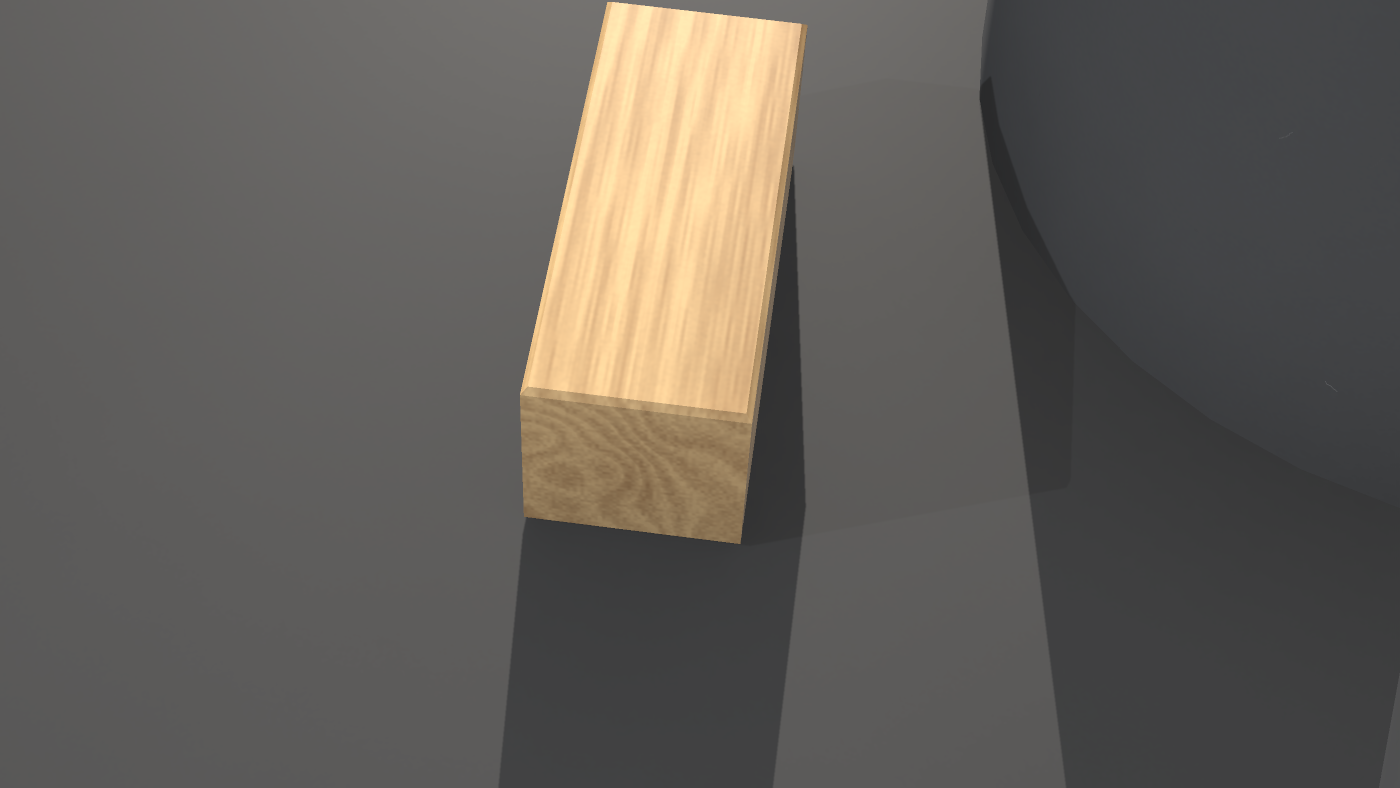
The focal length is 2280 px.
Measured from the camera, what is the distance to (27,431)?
0.314 metres

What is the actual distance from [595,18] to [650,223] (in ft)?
0.252

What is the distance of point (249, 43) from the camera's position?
0.364 meters

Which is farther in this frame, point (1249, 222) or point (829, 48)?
point (829, 48)

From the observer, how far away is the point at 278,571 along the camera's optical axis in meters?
0.301

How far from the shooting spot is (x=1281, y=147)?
28.2 centimetres

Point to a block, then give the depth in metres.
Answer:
(663,276), 0.299 metres

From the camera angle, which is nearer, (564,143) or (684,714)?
(684,714)

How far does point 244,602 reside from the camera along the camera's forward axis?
298mm

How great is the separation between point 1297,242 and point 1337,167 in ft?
0.049

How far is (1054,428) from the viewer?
0.322m

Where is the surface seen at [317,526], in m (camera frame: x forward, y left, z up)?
(0.306, 0.051, -0.018)

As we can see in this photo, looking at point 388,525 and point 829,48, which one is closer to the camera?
point 388,525

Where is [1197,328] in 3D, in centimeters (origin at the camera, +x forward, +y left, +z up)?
(31.5, -6.9, 0.9)

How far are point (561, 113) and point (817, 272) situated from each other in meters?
0.050

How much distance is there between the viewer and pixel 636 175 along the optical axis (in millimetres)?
310

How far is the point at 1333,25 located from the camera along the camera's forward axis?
26.4cm
